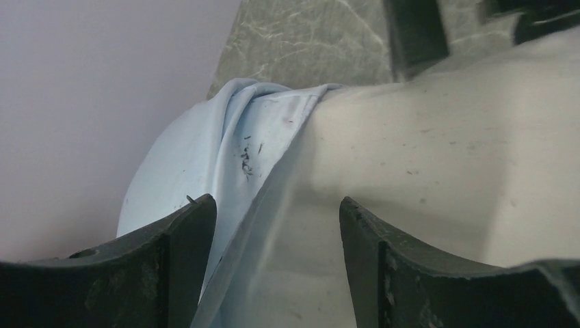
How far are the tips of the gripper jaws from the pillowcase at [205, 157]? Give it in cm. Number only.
8.2
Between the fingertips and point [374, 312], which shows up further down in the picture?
point [374, 312]
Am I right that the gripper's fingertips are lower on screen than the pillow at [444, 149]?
yes
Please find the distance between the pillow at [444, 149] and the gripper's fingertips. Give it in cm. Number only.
8.5
